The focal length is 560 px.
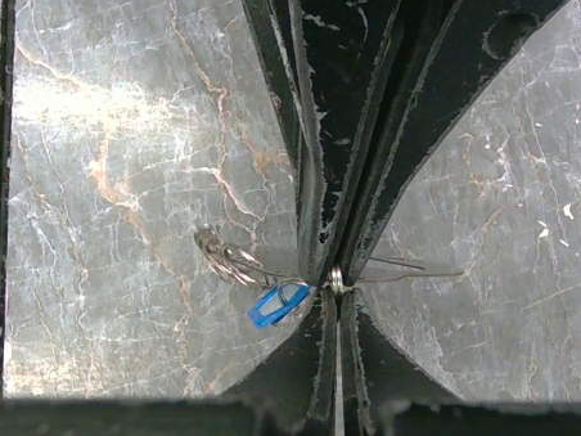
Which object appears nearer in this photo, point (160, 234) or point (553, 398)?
point (160, 234)

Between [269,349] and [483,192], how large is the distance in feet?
0.567

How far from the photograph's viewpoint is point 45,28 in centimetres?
32.1

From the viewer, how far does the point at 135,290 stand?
32.0cm

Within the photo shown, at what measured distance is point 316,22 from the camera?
86 millimetres

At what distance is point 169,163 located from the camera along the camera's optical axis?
32.7 cm

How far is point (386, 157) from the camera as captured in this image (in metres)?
0.110

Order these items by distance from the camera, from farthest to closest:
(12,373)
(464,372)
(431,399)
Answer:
1. (464,372)
2. (12,373)
3. (431,399)

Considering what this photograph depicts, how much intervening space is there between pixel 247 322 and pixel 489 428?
11.96 inches

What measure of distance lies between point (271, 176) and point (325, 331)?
0.234 meters

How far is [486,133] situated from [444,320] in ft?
0.421

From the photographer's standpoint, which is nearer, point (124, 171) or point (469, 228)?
point (124, 171)

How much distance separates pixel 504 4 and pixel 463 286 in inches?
11.51

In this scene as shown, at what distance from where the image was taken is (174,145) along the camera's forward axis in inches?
12.92

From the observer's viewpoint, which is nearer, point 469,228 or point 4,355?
point 4,355

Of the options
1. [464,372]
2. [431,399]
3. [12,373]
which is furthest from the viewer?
[464,372]

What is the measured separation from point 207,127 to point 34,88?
0.094m

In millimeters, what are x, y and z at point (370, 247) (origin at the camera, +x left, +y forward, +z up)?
(-20, 133, -7)

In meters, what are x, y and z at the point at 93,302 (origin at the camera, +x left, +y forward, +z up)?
(0.107, 0.315, -0.047)

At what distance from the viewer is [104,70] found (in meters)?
0.325

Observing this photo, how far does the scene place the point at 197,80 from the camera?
333 millimetres

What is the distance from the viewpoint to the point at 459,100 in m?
0.100

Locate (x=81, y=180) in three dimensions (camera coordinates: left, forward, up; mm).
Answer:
(114, 319, 20)
